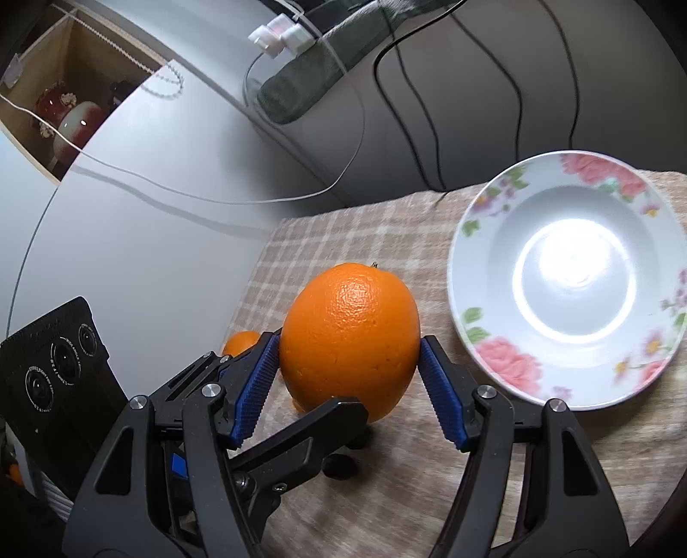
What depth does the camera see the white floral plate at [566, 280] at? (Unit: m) 0.129 meters
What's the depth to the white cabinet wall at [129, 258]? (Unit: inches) 11.8 inches
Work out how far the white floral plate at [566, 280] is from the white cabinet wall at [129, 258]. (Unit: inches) 19.7 inches
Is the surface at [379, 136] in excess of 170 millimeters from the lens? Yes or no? yes
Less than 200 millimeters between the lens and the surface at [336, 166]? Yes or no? no
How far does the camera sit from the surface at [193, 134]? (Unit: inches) 14.0 inches
